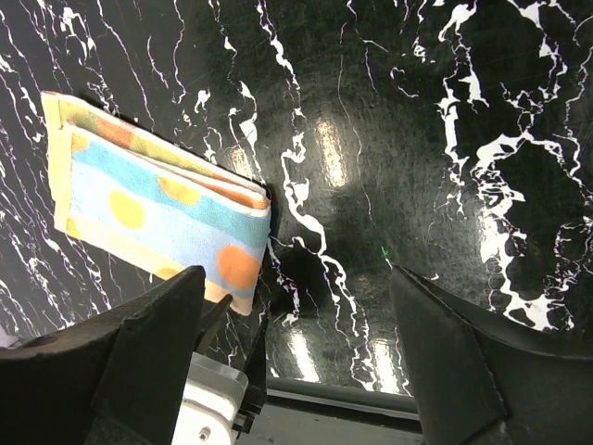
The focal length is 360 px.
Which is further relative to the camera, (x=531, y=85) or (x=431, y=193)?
(x=431, y=193)

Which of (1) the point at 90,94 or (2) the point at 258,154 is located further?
(1) the point at 90,94

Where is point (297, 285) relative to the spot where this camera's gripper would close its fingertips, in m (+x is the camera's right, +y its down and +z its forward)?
(0.000, 0.033, 0.176)

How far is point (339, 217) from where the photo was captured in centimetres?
28.0

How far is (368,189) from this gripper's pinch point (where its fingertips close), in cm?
13.1

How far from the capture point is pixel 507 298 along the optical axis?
249 mm

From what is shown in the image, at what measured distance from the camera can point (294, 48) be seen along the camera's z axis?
0.243 metres

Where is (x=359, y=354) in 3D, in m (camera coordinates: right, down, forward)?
(0.053, 0.116, 0.327)

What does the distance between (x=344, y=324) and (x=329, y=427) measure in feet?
0.468

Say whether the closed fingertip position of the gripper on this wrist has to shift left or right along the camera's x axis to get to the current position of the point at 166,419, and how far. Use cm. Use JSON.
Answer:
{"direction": "left", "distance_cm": 3.8}

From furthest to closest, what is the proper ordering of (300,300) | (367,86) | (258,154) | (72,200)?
(72,200) > (300,300) > (258,154) > (367,86)

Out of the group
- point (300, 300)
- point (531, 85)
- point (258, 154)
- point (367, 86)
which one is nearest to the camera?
point (531, 85)

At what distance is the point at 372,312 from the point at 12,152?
46.1 cm

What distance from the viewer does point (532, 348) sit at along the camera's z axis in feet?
0.221

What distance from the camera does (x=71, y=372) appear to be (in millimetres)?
63

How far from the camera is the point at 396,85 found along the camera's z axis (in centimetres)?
22.6

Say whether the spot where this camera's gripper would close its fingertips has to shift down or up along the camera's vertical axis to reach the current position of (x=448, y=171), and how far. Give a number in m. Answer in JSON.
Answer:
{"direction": "up", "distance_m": 0.055}

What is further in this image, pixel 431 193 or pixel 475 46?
pixel 431 193

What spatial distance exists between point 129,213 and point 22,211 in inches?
9.38

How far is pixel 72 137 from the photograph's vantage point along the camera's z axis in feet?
1.135

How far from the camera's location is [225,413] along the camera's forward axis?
0.181 meters

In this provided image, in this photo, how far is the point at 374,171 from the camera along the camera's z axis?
0.254m

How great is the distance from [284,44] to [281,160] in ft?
0.267

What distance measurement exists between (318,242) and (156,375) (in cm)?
20.8

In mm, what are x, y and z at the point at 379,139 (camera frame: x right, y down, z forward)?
(53, -58, 243)

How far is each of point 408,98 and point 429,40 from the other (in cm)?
3.4

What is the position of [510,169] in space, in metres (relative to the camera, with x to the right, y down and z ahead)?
(0.126, -0.034, 0.217)
